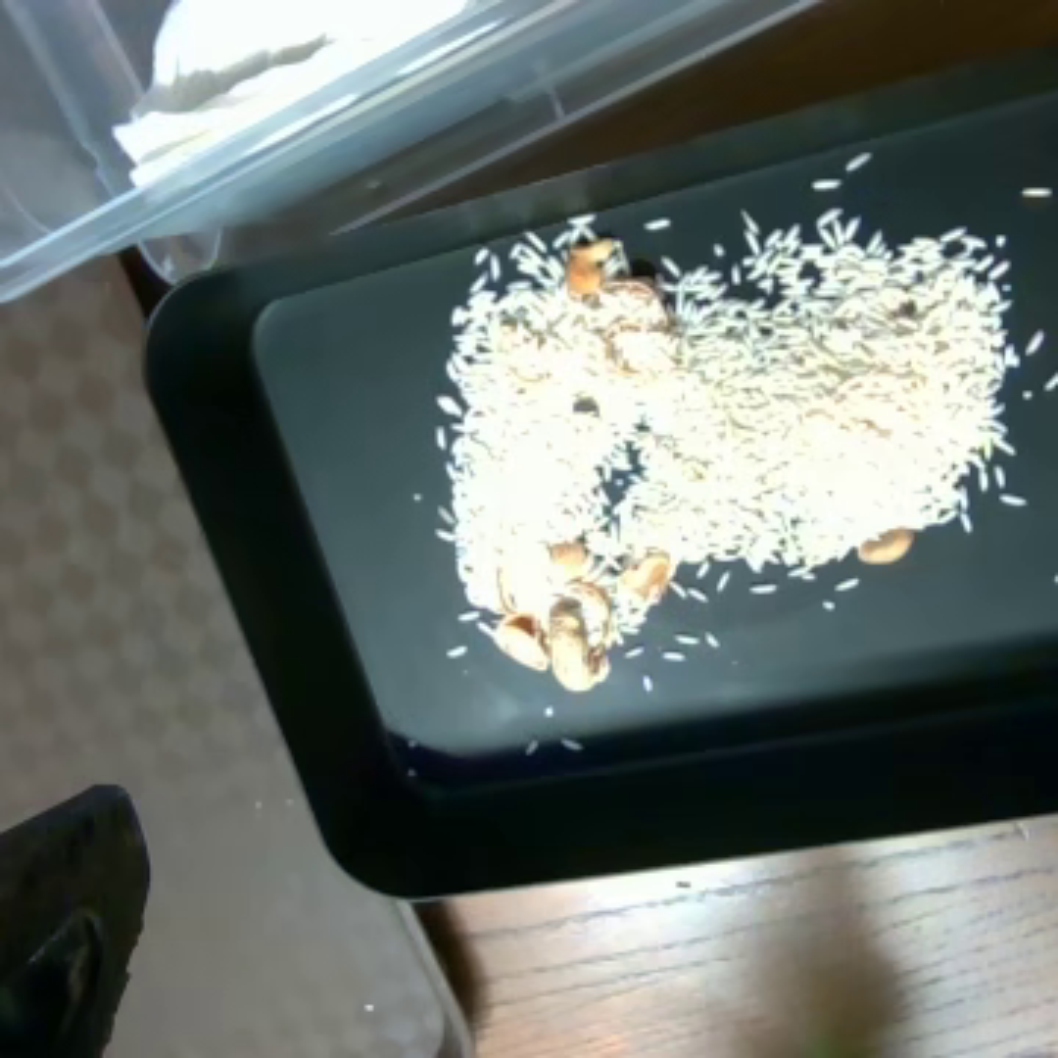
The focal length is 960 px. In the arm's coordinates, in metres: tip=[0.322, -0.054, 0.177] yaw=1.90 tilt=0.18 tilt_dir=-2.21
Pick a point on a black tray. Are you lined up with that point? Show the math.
Black tray: at (994, 692)
Where the gripper would land: (672, 468)
Gap right in the picture ≈ 0.098 m
Gap up in the picture ≈ -0.066 m
Picture right, in the arm's axes = (cos(yaw), sin(yaw)) = (cos(1.90), sin(1.90)) = (-0.323, 0.946)
Picture up, in the arm's axes = (-sin(yaw), cos(yaw)) = (-0.946, -0.323)
Move = gap right · picture right + gap up · picture up = 0.098 · (-0.323, 0.946) + (-0.066) · (-0.946, -0.323) = (0.031, 0.114) m
Goal = tip + move = (0.322, -0.054) + (0.031, 0.114) = (0.353, 0.060) m
Length of the move = √(0.031² + 0.114²) = 0.118 m
Lined up (within 0.02 m)? 0.118 ≥ 0.02, so no
